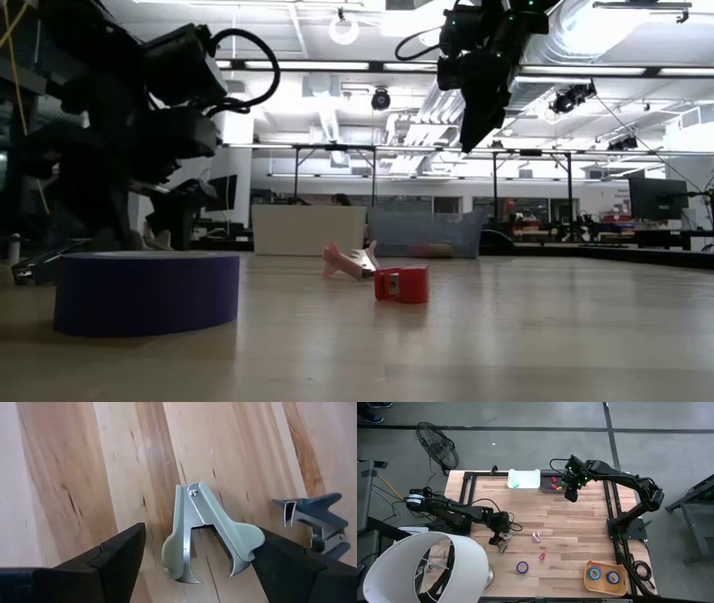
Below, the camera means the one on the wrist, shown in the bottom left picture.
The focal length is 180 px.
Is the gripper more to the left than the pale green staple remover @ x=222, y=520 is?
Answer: Yep.
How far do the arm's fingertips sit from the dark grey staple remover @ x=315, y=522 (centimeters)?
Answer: Estimated at 7.1 centimeters.
